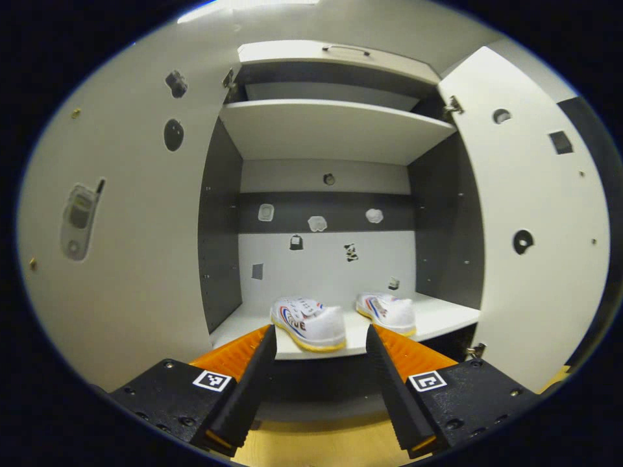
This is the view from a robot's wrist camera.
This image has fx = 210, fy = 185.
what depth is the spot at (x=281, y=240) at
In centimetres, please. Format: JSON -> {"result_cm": 51.5}
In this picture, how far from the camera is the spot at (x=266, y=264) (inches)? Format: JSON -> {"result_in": 20.0}
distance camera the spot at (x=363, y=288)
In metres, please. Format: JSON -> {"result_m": 0.525}
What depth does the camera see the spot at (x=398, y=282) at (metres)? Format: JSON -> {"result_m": 0.533}
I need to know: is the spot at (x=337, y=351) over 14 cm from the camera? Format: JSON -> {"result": true}
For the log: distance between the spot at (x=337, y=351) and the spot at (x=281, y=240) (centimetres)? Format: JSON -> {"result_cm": 34.3}
